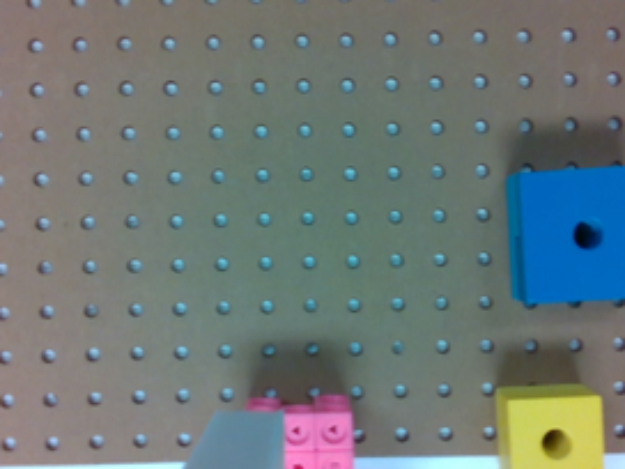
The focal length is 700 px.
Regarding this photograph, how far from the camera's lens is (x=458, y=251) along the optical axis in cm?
40.7

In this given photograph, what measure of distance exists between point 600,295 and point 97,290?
10.99 inches

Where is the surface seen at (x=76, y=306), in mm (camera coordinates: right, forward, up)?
(-136, 408, -42)

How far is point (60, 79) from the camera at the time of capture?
1.341ft

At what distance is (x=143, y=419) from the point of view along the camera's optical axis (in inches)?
16.08

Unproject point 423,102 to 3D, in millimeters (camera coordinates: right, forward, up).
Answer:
(64, 407, 76)

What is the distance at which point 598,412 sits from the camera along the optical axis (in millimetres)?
381

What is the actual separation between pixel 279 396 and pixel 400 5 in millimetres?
235

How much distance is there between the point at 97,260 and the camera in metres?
0.408

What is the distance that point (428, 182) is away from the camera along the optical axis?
407 mm

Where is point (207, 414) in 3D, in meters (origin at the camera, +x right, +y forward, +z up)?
(-0.061, 0.409, -0.105)

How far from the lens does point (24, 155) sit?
40.9cm

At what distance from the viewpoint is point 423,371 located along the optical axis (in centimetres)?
40.7

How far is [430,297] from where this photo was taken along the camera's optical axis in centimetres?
40.7

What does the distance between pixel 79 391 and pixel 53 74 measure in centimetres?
18.2

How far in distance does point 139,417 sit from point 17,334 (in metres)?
0.085

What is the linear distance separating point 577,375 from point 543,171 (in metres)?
0.120

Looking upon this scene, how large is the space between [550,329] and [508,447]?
7.2 cm
